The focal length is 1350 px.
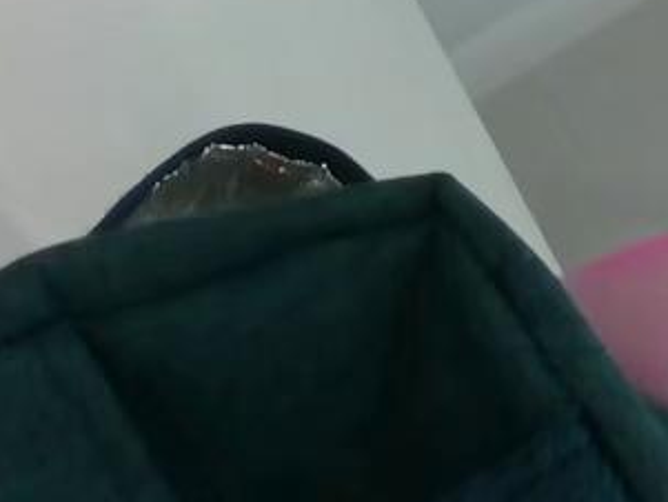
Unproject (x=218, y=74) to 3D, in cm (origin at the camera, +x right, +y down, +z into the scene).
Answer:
(-5.3, -8.1, 61.9)

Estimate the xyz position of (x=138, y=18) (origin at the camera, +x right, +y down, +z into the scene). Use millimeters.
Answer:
(-84, -100, 581)

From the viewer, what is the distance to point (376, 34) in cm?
80.8

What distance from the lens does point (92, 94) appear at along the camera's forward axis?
527mm

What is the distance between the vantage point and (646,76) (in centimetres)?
152.3

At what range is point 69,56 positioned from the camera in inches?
20.73

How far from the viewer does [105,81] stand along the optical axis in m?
0.538

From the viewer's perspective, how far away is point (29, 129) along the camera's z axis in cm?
48.5

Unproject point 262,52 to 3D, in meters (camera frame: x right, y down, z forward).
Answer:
(-0.035, -0.099, 0.669)

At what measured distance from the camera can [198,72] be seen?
60.6cm

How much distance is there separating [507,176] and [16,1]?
45.5 centimetres

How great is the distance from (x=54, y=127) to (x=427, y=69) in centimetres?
40.0

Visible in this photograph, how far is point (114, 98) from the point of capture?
1.769ft

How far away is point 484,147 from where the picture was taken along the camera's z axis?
887mm
